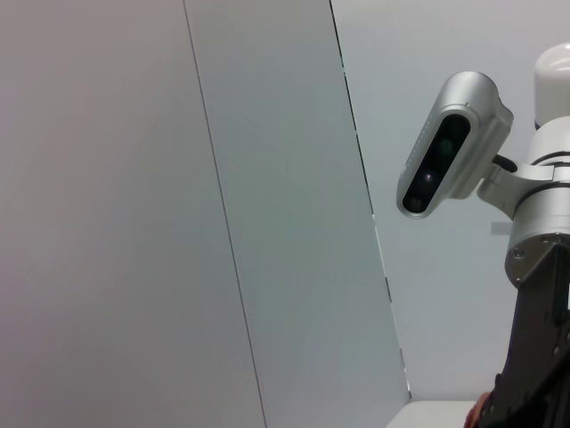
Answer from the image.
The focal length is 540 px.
1. camera to the pale panelled wall seen at (134, 178) distance pls
Measure in m. Round it.
0.52 meters
